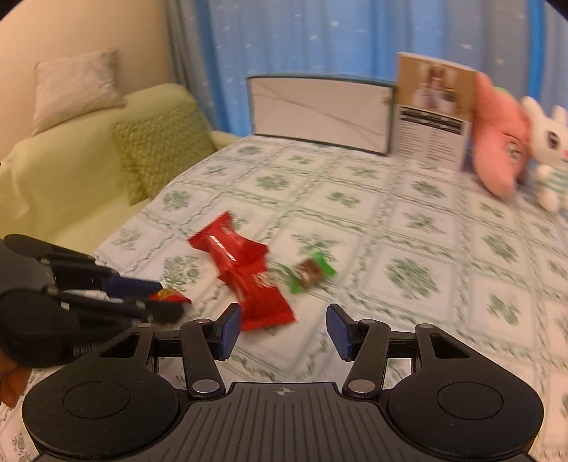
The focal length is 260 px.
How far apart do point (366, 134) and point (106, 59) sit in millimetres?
1301

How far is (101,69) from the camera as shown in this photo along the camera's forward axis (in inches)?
32.17

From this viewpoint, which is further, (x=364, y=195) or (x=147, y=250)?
(x=364, y=195)

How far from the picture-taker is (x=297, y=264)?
0.807ft

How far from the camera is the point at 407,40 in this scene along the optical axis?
1.646ft

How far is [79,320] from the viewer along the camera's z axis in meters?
0.102

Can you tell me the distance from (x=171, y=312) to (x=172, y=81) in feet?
5.062

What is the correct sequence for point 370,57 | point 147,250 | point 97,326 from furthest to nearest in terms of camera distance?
point 370,57, point 147,250, point 97,326

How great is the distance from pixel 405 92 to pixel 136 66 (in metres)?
1.401

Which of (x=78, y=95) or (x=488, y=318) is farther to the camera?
(x=78, y=95)

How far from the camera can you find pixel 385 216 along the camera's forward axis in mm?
288

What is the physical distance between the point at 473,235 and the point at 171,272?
0.335 metres

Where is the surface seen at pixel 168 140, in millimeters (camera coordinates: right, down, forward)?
(-472, -438, 977)

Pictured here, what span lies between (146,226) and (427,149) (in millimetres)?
449

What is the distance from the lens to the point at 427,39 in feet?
1.501

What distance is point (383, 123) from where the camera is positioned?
38.3 cm

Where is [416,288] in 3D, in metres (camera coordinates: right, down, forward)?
(0.118, 0.038, 0.212)

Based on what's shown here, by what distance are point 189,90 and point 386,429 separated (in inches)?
60.37

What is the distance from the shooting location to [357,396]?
55 mm

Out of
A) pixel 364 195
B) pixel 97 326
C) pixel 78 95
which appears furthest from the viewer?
pixel 78 95

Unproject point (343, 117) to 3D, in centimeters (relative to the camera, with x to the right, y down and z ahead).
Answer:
(10.4, -21.8, 41.1)

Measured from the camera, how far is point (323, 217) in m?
0.293

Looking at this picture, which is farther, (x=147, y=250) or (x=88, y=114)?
(x=88, y=114)
